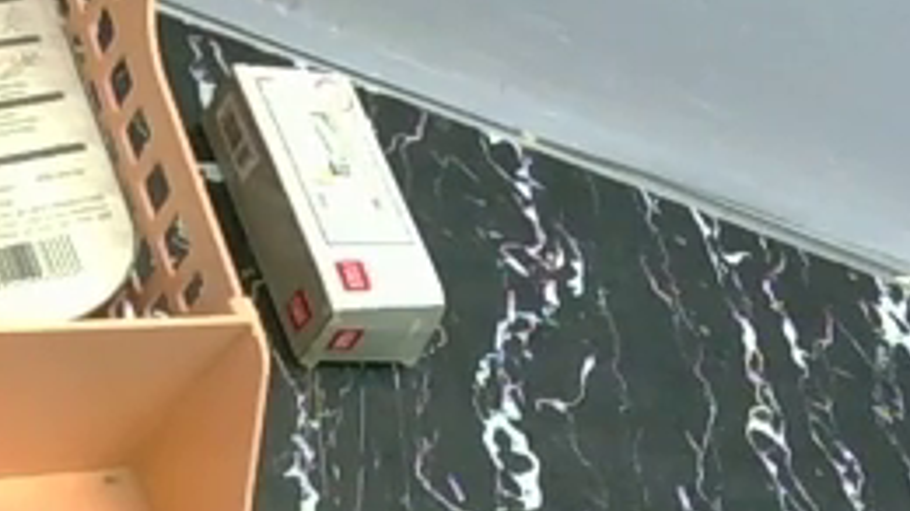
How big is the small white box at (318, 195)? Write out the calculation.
True span ≈ 12.0 cm
Opposite edges: (271, 68), (382, 363)
Apparent span = sqrt((382 - 271)^2 + (363 - 68)^2) = 315 px
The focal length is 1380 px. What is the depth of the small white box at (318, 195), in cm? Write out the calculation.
Distance = focal length * true span / apparent span = 1380 * 12.0 / 315 = 52.6 cm
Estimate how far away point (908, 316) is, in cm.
76.7
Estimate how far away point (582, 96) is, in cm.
66.5
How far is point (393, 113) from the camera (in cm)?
60.8
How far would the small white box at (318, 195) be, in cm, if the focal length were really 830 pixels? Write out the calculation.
Distance = focal length * true span / apparent span = 830 * 12.0 / 315 = 31.6 cm
